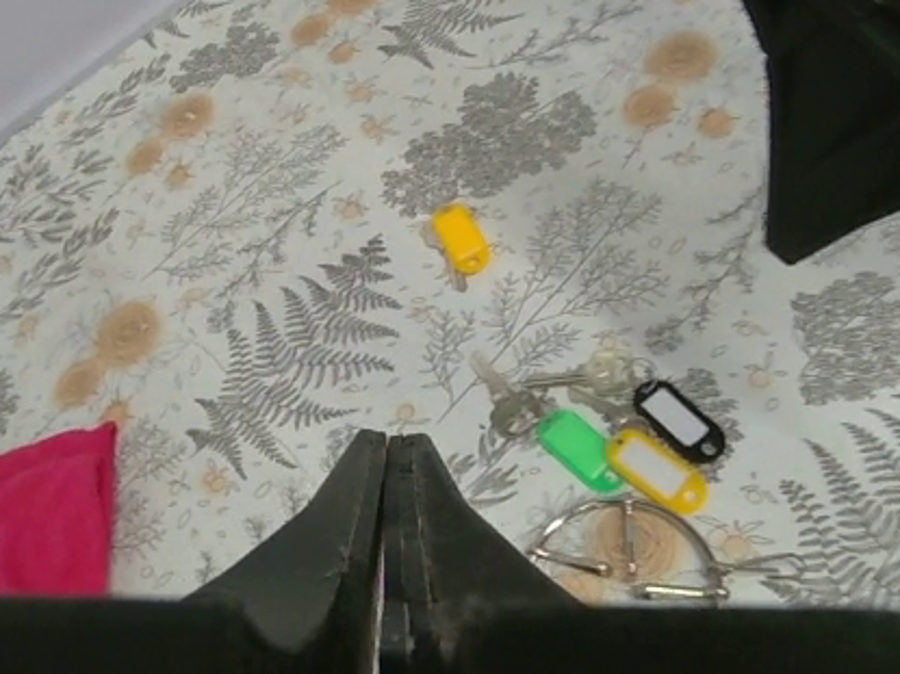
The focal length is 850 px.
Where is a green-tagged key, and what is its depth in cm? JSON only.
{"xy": [567, 436], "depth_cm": 39.9}
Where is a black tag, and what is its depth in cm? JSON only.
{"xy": [679, 421], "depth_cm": 38.7}
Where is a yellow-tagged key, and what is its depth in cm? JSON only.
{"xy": [640, 458], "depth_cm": 38.2}
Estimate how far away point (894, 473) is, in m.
0.355
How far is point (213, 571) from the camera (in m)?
0.420
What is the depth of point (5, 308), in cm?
54.6
